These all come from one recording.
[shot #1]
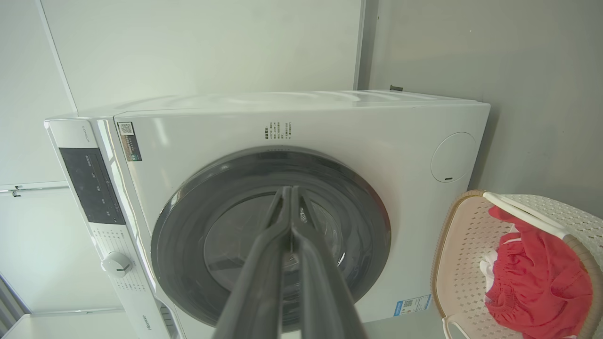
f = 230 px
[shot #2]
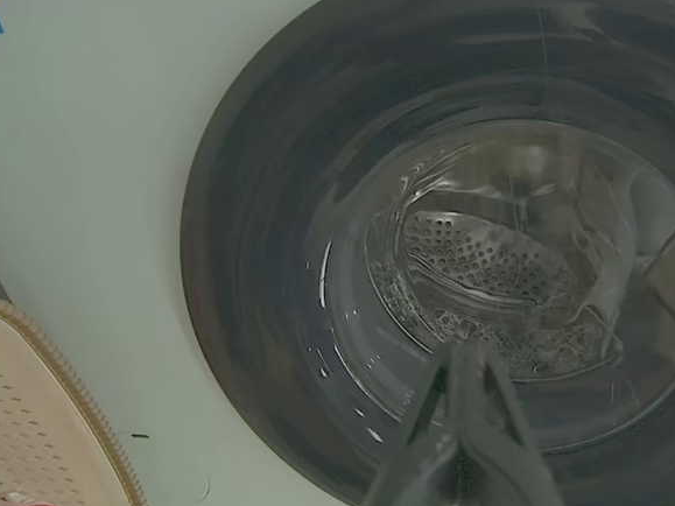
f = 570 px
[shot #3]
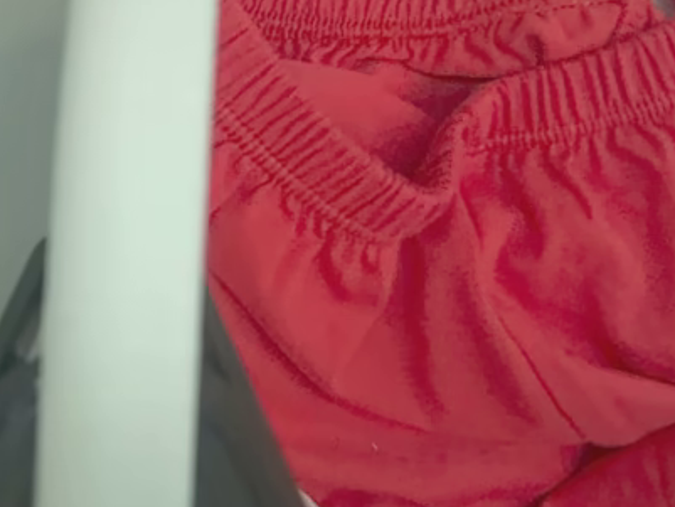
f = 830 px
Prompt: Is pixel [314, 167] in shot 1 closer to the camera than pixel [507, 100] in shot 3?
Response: No.

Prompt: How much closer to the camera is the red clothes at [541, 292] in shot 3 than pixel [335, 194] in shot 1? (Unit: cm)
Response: 27.2 centimeters.

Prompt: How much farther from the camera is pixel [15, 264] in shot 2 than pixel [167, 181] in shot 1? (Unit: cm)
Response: 11.5 centimeters.

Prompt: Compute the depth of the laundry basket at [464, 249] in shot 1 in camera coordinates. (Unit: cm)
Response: 45.9 centimeters.

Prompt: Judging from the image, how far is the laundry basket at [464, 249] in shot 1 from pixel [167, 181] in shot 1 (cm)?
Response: 59.0 centimeters.

